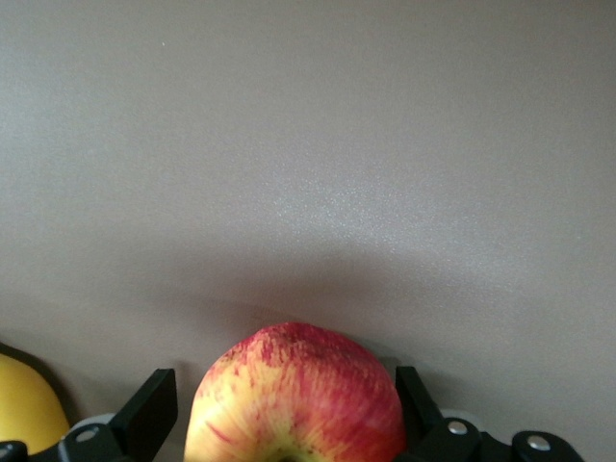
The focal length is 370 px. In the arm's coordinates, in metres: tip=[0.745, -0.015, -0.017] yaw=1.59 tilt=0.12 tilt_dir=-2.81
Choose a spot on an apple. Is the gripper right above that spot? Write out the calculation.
Apple: pixel (294, 400)
Where the gripper would land: (287, 376)
Gap right in the picture ≈ 0.008 m
Gap up in the picture ≈ 0.014 m (measured parallel to the ground, though from here the point appears below the landing spot)
Picture right, in the arm's axes = (cos(yaw), sin(yaw)) = (cos(1.59), sin(1.59)) = (-0.019, 1.000)
Picture up, in the arm's axes = (-sin(yaw), cos(yaw)) = (-1.000, -0.019)
Move = gap right × picture right + gap up × picture up = 0.008 × (-0.019, 1.000) + 0.014 × (-1.000, -0.019) = (-0.014, 0.008) m
Target = tip + move = (0.745, -0.015) + (-0.014, 0.008) = (0.731, -0.007) m
Length of the move = √((-0.014)² + 0.008²) = 0.016 m
Lined up (within 0.02 m)? 0.016 < 0.02, so yes
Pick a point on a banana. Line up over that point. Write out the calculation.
Banana: pixel (25, 409)
Where the gripper would land: (287, 376)
Gap right in the picture ≈ -0.096 m
Gap up in the picture ≈ -0.003 m
Picture right, in the arm's axes = (cos(yaw), sin(yaw)) = (cos(1.59), sin(1.59)) = (-0.019, 1.000)
Picture up, in the arm's axes = (-sin(yaw), cos(yaw)) = (-1.000, -0.019)
Move = gap right × picture right + gap up × picture up = -0.096 × (-0.019, 1.000) + (-0.003) × (-1.000, -0.019) = (0.005, -0.096) m
Target = tip + move = (0.745, -0.015) + (0.005, -0.096) = (0.750, -0.111) m
Length of the move = √(0.005² + (-0.096)²) = 0.096 m
Lined up before moving (within 0.02 m)? 0.096 ≥ 0.02, so no
